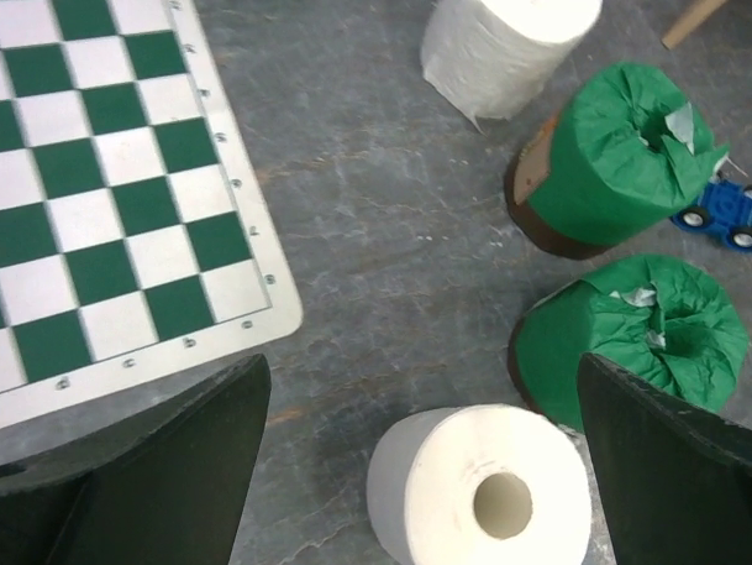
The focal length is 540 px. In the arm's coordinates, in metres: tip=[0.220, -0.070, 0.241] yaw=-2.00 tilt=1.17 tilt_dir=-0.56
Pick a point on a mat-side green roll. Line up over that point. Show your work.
Mat-side green roll: at (669, 334)
Spot straight below the gripper: (321, 413)
Gap right in the image: about 0.212 m
Gap up in the image: about 0.050 m
Image right, in the arm's axes = (cos(yaw), sin(yaw)) = (cos(-2.00), sin(-2.00)) = (-0.416, -0.909)
Image up, in the arm's axes = (-sin(yaw), cos(yaw)) = (0.909, -0.416)
Move = gap right * image right + gap up * image up = 0.212 * (-0.416, -0.909) + 0.050 * (0.909, -0.416) = (-0.043, -0.214) m
New position = tip + move = (0.220, -0.070) + (-0.043, -0.214) = (0.177, -0.284) m
Length of the move = sqrt((-0.043)^2 + (-0.214)^2) = 0.218 m
Lined up to begin with (within 0.02 m)? 0.218 >= 0.02, so no
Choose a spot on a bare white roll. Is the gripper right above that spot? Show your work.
Bare white roll: at (477, 481)
Spot straight below the gripper: (321, 413)
Gap right in the image: about 0.072 m
Gap up in the image: about -0.040 m
Image right, in the arm's axes = (cos(yaw), sin(yaw)) = (cos(-2.00), sin(-2.00)) = (-0.416, -0.909)
Image up, in the arm's axes = (-sin(yaw), cos(yaw)) = (0.909, -0.416)
Move = gap right * image right + gap up * image up = 0.072 * (-0.416, -0.909) + (-0.040) * (0.909, -0.416) = (-0.066, -0.049) m
New position = tip + move = (0.220, -0.070) + (-0.066, -0.049) = (0.154, -0.119) m
Length of the move = sqrt((-0.066)^2 + (-0.049)^2) = 0.082 m
Lined up (within 0.02 m)? 0.082 >= 0.02, so no
